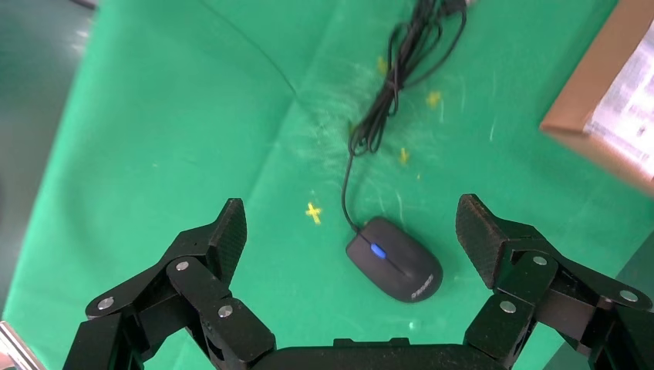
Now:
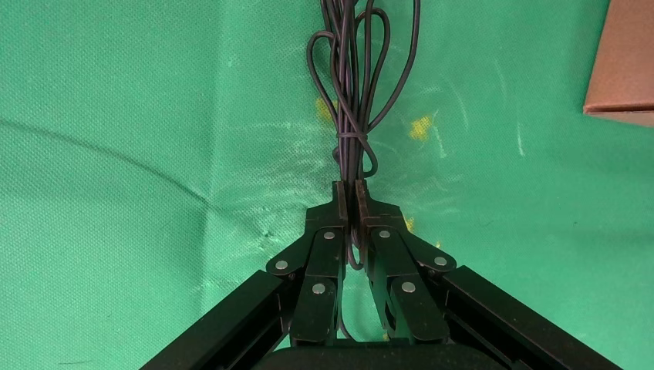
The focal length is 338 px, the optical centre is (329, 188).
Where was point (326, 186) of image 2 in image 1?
[365, 112]
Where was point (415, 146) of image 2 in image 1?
[426, 108]
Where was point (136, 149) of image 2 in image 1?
[270, 48]
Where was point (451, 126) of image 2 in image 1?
[452, 103]
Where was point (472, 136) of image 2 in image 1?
[463, 115]
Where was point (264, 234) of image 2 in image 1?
[320, 126]
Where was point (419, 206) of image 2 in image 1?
[415, 146]
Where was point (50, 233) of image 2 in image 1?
[207, 78]
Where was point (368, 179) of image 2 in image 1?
[388, 118]
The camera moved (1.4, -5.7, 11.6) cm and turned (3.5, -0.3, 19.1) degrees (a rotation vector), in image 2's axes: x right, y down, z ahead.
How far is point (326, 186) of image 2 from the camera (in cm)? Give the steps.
In image 1: (365, 112)
Lens distortion: small
Without the rotation = (365, 112) rotated by (-3.5, 0.3, -19.1) degrees = (343, 125)
Shift in y = 125 − 186 = -61 px
Pixels from centre = 125 − 188 = -63 px
Depth = (focal length × move down − pixels from centre × move ahead) ÷ shift = (338 × (-5.7) − (-63) × 11.6) ÷ (-61) = (-1926.6 − (-730.8)) ÷ (-61) = -1195.8 ÷ (-61) = 19.6 cm
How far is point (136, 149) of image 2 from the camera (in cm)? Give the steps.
In image 1: (270, 48)
Lens distortion: small
Without the rotation = (270, 48) rotated by (-3.5, 0.3, -19.1) degrees = (235, 97)
Shift in x = 235 − 136 = 99 px
Pixels from centre = 235 − 329 = -94 px
Depth = (focal length × move right − pixels from centre × move ahead) ÷ shift = (338 × 1.4 − (-94) × 11.6) ÷ 99 = (473.2 − (-1090.4)) ÷ 99 = 1563.6 ÷ 99 = 15.8 cm
